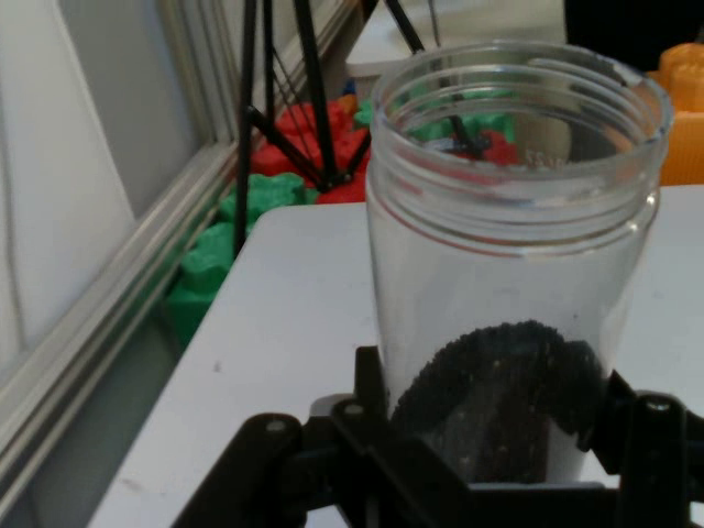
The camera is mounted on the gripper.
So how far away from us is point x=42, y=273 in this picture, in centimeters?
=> Around 74.3 centimeters.
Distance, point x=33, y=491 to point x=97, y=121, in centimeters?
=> Roughly 44.6 centimeters.
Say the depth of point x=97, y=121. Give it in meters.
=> Approximately 0.851 meters.
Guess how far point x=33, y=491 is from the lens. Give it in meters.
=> Approximately 0.725 meters.
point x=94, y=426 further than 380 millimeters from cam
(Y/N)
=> Y
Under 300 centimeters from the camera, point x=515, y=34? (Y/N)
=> Y
